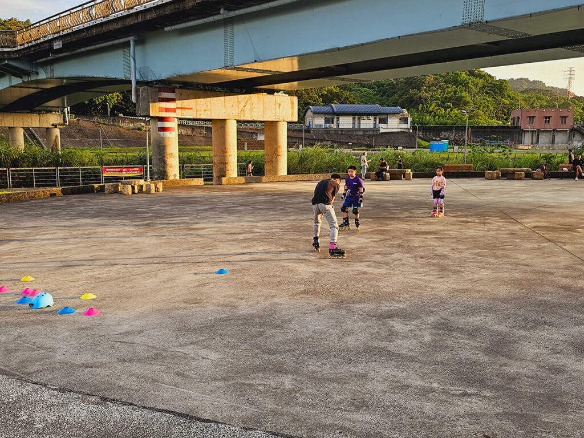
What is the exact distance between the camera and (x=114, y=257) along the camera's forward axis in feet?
35.5

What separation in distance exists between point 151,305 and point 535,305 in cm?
545

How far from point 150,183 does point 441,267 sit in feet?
61.8

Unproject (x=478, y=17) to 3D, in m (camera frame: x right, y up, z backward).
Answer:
(4.95, 5.34, -14.07)

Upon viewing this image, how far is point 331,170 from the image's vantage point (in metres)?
38.2

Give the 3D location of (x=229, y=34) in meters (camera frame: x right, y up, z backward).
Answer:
(-2.56, 7.56, -21.78)

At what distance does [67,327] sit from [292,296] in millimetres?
3127

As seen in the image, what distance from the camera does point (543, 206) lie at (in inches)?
760

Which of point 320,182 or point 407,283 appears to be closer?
point 407,283

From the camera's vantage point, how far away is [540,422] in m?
4.29

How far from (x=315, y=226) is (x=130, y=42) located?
20328mm

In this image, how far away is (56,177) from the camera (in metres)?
31.7

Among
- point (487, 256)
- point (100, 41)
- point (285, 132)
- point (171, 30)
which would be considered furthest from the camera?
point (285, 132)

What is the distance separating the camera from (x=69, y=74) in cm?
3244

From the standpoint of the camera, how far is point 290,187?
28.0 meters

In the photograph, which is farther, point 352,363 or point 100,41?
point 100,41

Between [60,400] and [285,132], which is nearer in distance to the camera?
[60,400]

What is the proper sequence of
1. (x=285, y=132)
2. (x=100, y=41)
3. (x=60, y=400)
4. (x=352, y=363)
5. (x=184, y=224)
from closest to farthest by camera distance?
(x=60, y=400)
(x=352, y=363)
(x=184, y=224)
(x=100, y=41)
(x=285, y=132)

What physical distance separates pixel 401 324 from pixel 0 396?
14.6 ft

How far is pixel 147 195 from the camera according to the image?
24344 mm

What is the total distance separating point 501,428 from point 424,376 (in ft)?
3.44

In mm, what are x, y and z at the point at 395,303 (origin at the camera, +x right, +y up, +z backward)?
(1489, -1210, -7645)

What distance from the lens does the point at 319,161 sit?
38188 mm
